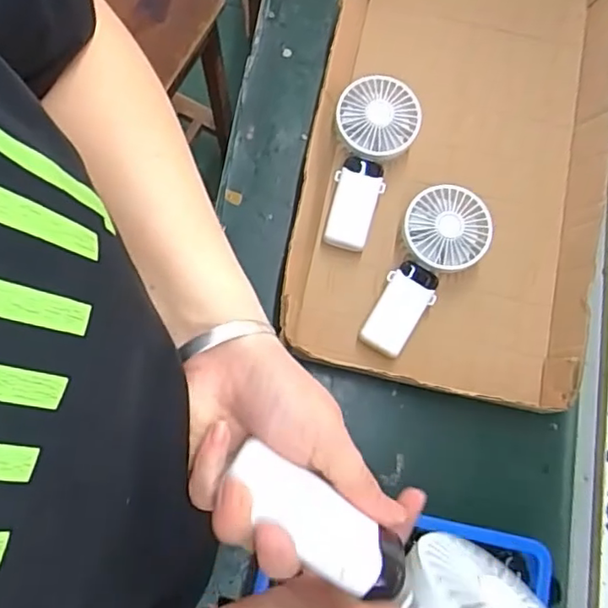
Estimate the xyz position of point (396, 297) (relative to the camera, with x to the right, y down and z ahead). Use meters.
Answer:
(0.093, -0.006, 0.589)

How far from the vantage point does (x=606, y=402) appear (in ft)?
1.90

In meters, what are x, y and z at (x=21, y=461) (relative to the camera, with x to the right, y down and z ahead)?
(-0.091, 0.051, 0.189)

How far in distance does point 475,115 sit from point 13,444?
2.021 ft

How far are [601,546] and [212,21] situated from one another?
0.91 meters

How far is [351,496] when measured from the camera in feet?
0.94

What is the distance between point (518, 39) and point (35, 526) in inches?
27.38

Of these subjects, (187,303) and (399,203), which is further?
(399,203)

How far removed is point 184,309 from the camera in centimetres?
30.3

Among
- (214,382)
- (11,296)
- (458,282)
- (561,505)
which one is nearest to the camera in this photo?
(11,296)

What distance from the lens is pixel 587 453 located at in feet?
1.89

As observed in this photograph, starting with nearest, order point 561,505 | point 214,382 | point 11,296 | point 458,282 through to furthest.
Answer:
point 11,296 < point 214,382 < point 561,505 < point 458,282

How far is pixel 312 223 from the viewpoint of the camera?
0.62 metres

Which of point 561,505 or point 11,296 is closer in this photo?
point 11,296

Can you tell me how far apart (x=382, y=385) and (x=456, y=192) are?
211 millimetres

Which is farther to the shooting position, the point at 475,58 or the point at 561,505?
the point at 475,58

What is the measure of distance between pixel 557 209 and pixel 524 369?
0.17m

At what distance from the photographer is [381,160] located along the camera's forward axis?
0.62m

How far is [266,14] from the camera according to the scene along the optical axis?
678 millimetres

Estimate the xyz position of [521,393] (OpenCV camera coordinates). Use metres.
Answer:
(0.215, 0.089, 0.580)

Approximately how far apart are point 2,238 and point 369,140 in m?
0.48

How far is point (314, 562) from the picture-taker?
0.27 meters

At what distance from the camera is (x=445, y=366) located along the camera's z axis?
604 millimetres
